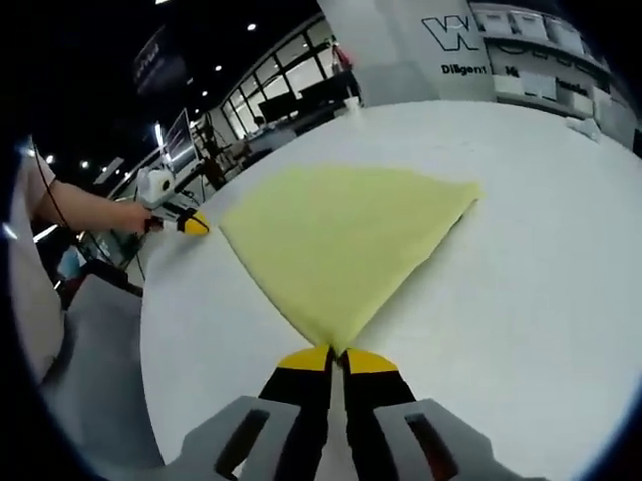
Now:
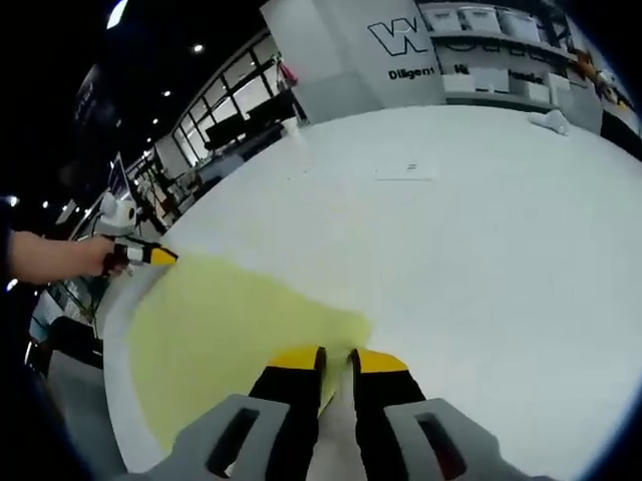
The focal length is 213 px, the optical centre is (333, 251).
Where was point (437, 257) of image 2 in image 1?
[482, 191]
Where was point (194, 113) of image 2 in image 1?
[244, 89]
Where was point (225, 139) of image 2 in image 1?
[277, 115]
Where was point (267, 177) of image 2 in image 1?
[337, 142]
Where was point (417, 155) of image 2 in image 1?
[468, 136]
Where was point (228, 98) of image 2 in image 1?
[280, 77]
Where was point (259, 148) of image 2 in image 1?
[311, 126]
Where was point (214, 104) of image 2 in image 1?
[265, 81]
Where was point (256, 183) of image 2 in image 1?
[326, 146]
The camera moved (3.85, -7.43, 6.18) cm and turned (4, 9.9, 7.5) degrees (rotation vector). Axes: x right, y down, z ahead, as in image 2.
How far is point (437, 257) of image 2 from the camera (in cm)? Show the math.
Same point in image 1: (482, 191)
Lens distortion: too large to triangulate
Depth by eye ≈ 14.9 cm
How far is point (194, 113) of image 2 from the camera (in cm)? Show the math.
Same point in image 1: (244, 89)
Lens distortion: too large to triangulate
Depth by eye ≈ 377.6 cm
